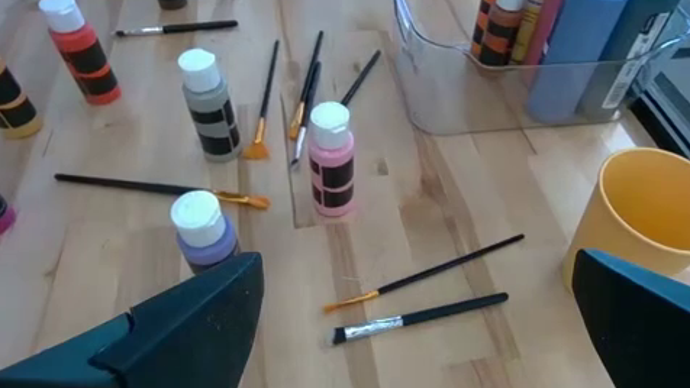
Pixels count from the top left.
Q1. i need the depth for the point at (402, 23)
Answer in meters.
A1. 0.418m.

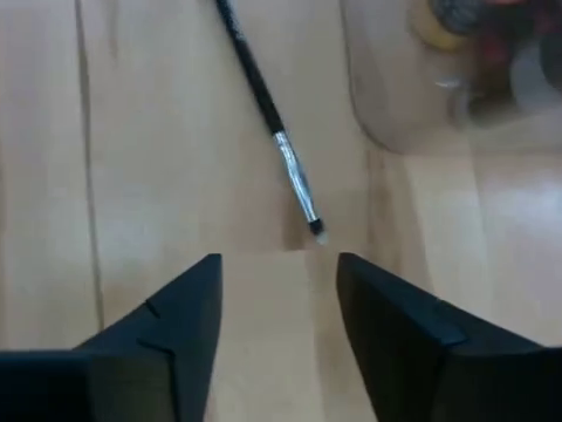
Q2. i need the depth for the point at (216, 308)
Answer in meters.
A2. 0.093m.

